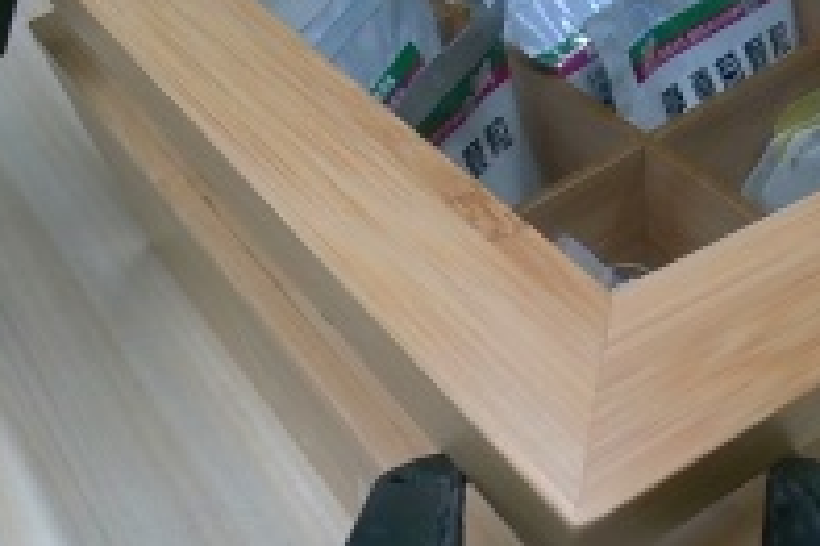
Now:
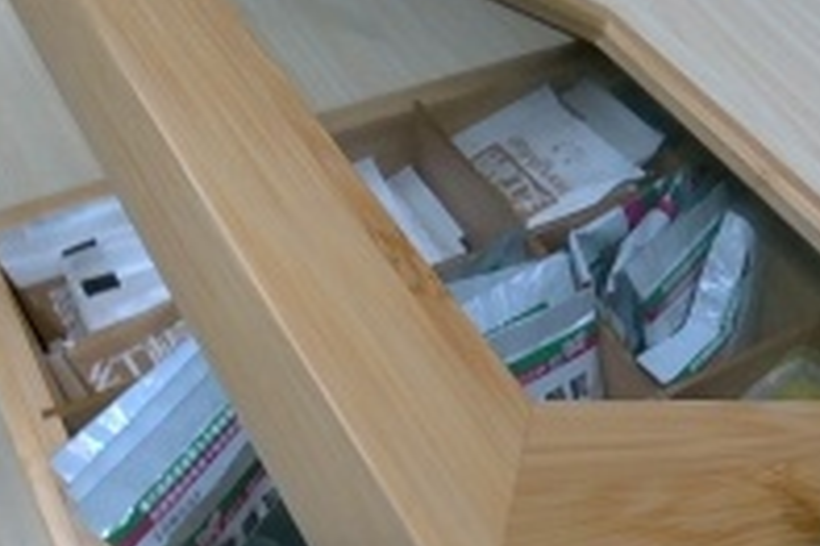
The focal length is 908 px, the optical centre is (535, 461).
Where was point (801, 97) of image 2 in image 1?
out of view
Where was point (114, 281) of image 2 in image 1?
hidden
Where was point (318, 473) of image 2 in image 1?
moved
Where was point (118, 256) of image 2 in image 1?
hidden
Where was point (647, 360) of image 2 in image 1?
out of view
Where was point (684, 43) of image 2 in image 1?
out of view
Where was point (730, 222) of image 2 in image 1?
out of view
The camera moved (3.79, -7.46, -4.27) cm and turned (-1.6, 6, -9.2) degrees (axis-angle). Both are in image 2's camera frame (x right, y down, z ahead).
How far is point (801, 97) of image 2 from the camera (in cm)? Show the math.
Match in image 1: out of view, so can't triangulate
Depth by eye ~ 45.5 cm
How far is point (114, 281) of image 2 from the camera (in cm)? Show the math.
Match in image 1: hidden, so can't triangulate
Depth by eye ~ 26.7 cm
